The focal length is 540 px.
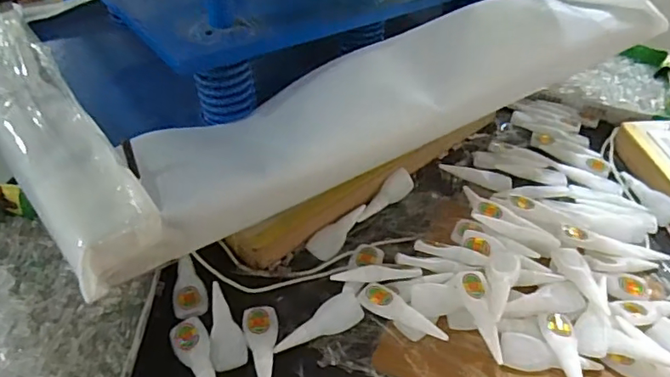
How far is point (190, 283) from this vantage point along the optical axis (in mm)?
502

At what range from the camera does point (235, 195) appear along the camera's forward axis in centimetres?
40.5

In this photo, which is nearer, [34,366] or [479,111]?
[34,366]

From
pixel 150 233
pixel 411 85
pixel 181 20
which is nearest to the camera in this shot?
pixel 150 233

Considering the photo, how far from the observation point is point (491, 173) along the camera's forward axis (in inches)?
24.86

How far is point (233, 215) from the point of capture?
405 millimetres

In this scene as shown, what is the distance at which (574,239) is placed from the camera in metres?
0.542

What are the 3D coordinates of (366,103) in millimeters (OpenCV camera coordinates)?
(26, -73, 457)

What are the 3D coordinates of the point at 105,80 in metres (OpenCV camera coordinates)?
(-0.206, -0.097, 0.481)

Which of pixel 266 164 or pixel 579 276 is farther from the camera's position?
pixel 579 276

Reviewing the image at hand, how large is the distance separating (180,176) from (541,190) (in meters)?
0.427

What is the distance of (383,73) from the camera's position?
46.3 centimetres

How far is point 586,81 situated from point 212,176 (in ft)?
2.137

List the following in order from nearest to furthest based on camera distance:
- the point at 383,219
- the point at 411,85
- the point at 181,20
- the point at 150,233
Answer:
the point at 150,233, the point at 181,20, the point at 411,85, the point at 383,219

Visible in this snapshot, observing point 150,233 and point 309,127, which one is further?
point 309,127

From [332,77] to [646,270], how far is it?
374mm

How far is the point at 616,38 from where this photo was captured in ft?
2.107

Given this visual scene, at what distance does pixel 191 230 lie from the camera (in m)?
0.385

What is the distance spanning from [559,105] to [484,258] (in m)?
0.347

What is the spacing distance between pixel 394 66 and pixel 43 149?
11.35 inches

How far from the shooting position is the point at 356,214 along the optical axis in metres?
0.589

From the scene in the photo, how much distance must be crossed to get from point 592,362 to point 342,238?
0.849 ft

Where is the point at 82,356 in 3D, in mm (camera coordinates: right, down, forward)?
(-207, 138, 439)
